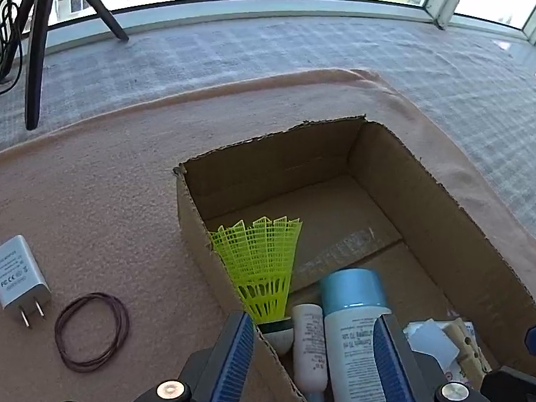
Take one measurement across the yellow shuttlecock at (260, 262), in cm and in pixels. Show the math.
True size ≈ 6.1 cm
Endpoints: (254, 221), (269, 321)
Size in the image = √((269 − 254)² + (321 − 221)²) = 101 px
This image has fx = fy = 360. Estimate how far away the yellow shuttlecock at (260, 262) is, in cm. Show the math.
Distance = focal length × true size / size in the image = 360 × 6.1 / 101 = 21.7 cm
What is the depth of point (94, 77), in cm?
33.6
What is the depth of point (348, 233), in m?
0.29
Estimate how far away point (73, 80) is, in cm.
32.6
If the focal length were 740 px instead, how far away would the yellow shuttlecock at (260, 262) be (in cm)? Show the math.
Distance = focal length × true size / size in the image = 740 × 6.1 / 101 = 44.7 cm
